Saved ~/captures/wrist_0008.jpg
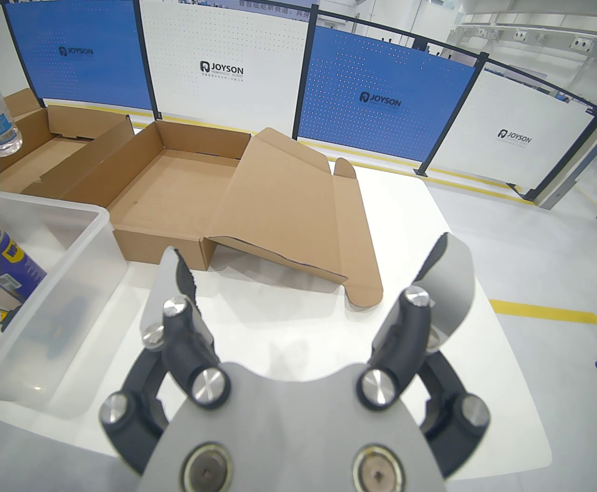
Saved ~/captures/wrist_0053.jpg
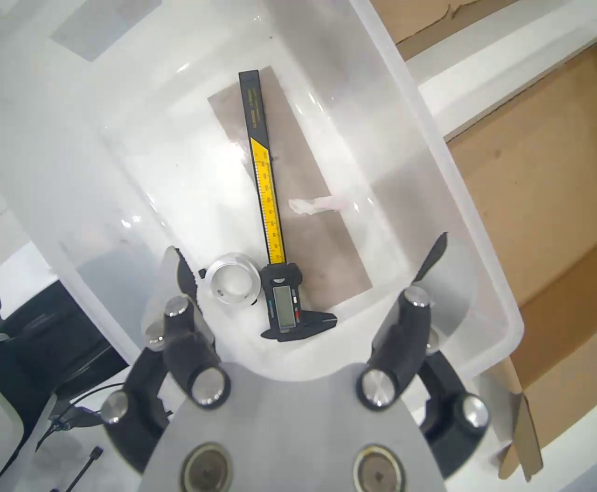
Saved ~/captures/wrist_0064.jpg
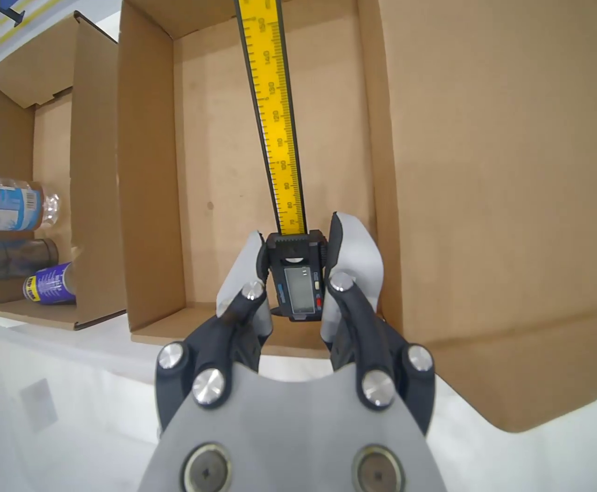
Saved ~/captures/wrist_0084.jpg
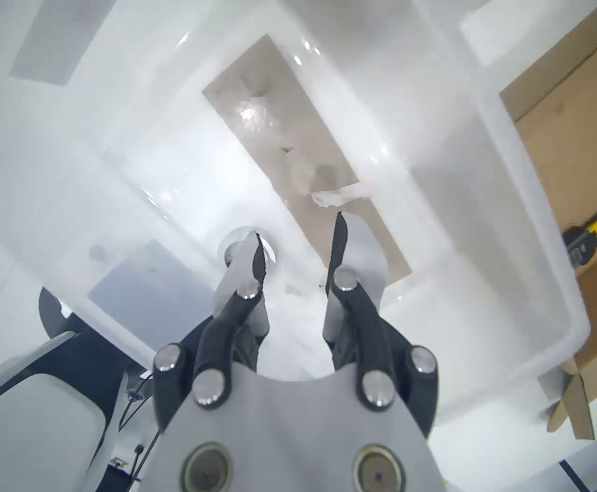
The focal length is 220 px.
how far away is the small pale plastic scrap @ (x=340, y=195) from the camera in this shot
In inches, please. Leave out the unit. 6.9
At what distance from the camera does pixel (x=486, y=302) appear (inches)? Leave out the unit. 8.2
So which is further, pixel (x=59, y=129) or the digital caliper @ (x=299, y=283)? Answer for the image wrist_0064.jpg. pixel (x=59, y=129)
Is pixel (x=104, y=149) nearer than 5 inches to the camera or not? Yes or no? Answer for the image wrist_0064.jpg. No
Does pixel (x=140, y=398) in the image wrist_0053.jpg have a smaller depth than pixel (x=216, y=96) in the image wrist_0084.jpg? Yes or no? Yes
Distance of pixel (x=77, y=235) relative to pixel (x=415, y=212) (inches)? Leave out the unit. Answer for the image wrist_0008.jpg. 23.3
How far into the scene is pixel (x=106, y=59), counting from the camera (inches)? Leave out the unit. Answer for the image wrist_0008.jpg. 76.4
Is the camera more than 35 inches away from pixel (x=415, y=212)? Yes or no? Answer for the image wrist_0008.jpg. No
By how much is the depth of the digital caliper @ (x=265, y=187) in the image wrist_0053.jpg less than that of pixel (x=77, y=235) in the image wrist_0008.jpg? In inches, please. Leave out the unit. 3.1
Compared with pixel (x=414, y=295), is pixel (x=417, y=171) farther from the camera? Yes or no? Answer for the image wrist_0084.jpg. No
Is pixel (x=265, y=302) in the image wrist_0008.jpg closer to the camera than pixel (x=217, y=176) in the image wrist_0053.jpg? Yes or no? No
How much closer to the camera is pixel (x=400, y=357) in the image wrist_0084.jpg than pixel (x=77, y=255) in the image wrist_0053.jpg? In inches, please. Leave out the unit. 1.9
